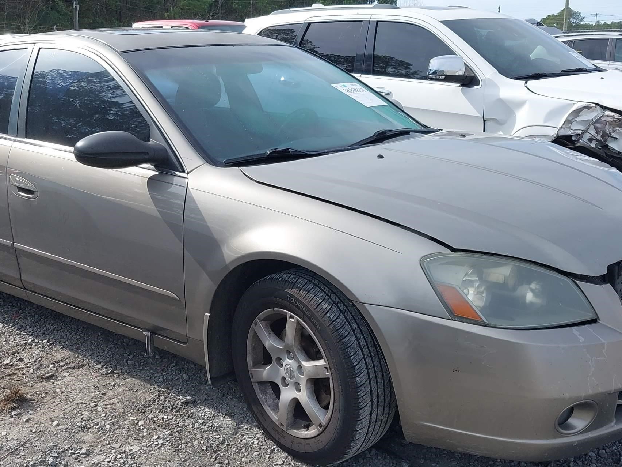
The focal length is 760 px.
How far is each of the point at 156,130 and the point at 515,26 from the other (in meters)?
4.77

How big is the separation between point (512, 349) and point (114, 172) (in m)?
1.89

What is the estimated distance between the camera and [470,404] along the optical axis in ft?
8.13

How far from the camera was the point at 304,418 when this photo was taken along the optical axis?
9.74ft

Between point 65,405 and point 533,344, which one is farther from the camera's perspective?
point 65,405

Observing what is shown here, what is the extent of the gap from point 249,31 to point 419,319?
5.99 meters

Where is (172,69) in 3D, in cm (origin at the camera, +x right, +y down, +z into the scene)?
(-65, -76, 355)

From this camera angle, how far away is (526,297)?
97.6 inches

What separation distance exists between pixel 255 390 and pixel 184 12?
221 ft

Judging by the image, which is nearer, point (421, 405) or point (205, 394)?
point (421, 405)

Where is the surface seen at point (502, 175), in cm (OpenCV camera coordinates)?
(77, -23, 310)

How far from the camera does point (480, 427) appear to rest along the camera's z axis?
8.20 ft

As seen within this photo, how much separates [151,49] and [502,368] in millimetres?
2292

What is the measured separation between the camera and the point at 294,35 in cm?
736

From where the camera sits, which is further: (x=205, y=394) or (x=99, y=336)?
(x=99, y=336)

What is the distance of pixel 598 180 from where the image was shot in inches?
129

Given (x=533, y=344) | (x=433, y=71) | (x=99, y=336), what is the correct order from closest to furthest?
(x=533, y=344)
(x=99, y=336)
(x=433, y=71)

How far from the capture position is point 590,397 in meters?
2.44

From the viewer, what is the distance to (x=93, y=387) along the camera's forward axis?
11.9 ft

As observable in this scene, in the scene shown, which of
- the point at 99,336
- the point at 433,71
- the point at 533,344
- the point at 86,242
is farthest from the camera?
the point at 433,71

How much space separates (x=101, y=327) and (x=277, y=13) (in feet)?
15.8

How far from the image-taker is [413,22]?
6619 mm

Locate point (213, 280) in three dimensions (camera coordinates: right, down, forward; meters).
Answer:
(-0.39, 0.19, 2.99)
